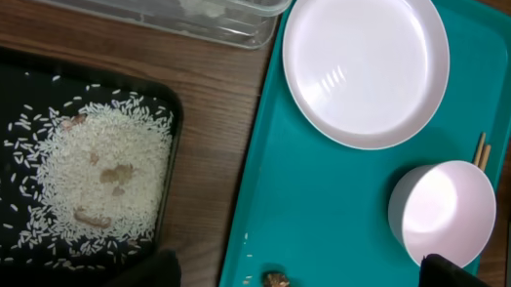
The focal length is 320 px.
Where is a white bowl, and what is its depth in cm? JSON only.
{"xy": [442, 201], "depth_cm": 37.2}
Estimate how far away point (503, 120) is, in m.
0.391
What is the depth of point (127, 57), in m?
0.280
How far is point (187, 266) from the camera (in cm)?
30.7
